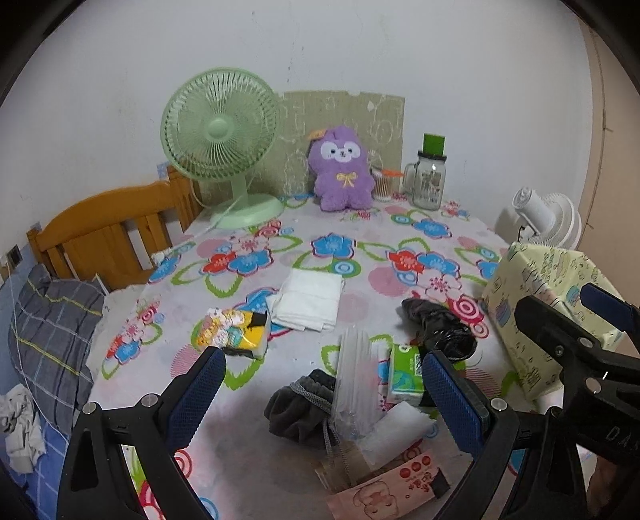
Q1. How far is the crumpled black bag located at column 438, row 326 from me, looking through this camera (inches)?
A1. 7.8

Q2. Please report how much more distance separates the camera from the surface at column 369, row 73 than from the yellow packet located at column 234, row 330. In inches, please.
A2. 8.7

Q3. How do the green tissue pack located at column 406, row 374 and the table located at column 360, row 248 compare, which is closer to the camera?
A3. green tissue pack

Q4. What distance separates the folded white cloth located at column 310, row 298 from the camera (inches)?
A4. 10.9

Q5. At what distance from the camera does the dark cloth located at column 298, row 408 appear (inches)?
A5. 6.5

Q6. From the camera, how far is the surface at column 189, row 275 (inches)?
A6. 14.1

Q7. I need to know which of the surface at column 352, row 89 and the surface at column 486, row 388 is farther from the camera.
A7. surface at column 352, row 89

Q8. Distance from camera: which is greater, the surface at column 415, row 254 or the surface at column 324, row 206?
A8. surface at column 324, row 206

